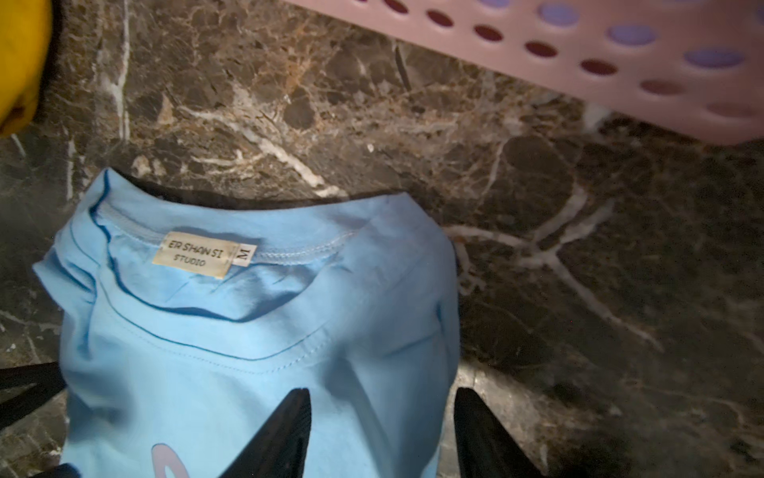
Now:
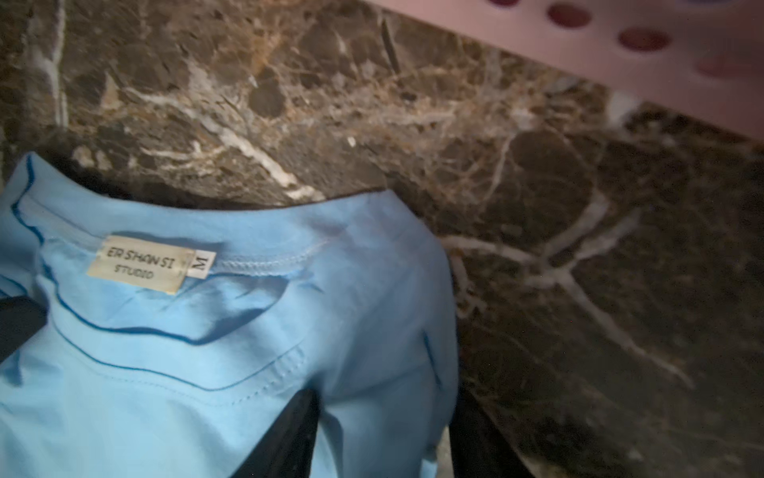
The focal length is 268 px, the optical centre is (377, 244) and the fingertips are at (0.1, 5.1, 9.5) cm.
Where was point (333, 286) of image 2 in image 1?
[361, 267]
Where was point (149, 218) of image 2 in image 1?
[202, 218]
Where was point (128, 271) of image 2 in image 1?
[185, 259]
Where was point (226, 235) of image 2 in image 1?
[263, 231]
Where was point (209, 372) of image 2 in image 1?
[252, 344]
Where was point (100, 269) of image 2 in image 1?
[162, 257]
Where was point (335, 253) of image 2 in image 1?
[363, 240]
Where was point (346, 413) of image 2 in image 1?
[369, 377]
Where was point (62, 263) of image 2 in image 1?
[128, 255]
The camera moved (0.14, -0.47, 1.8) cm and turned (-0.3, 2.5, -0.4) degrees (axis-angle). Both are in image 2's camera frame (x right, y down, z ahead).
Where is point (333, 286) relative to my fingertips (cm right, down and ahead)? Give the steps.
Match in image 1: (361, 267)
Lens distortion: small
With the camera's turn undone = (361, 267) rotated by (0.3, -2.5, 0.4) degrees = (349, 266)
Parallax in y = 266 - 286 = -20 px
Pixels from centre = 266 - 244 = 22 px
Depth = (focal length · move down - pixels from centre · move ahead) / parallax = (268 · (-0.47) - 22 · 1.8) / (-20) = (-125.96 - 39.6) / (-20) = -165.56 / (-20) = 8.3 cm
Right of the camera = (x - centre x) · depth / focal length = (333 - 377) · 8.3 / 268 = -1.4 cm
Down from the camera = (y - centre y) · depth / focal length = (286 - 244) · 8.3 / 268 = 1.3 cm
From the fingertips = (right, down, depth) - fingertips = (-1.4, 1.3, 8.3) - (0.1, 5.1, 9.5) = (-1.5, -3.8, -1.2) cm
If I closed now, would that point be between the fingertips? no
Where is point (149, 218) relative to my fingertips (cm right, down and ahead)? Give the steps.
Match in image 1: (202, 218)
Lens distortion: small
With the camera's turn undone = (202, 218) rotated by (0.3, -2.5, 0.4) degrees = (185, 214)
Parallax in x = 185 - 149 = 36 px
Pixels from centre = 185 - 377 = -192 px
Depth = (focal length · move right - pixels from centre · move ahead) / parallax = (268 · 0.14 - (-192) · 1.8) / 36 = (37.52 - (-345.6)) / 36 = 383.12 / 36 = 10.6 cm
Right of the camera = (x - centre x) · depth / focal length = (149 - 377) · 10.6 / 268 = -9.0 cm
Down from the camera = (y - centre y) · depth / focal length = (218 - 244) · 10.6 / 268 = -1.0 cm
From the fingertips = (right, down, depth) - fingertips = (-9.0, -1.0, 10.6) - (0.1, 5.1, 9.5) = (-9.1, -6.1, 1.1) cm
If I closed now, would that point be between the fingertips? no
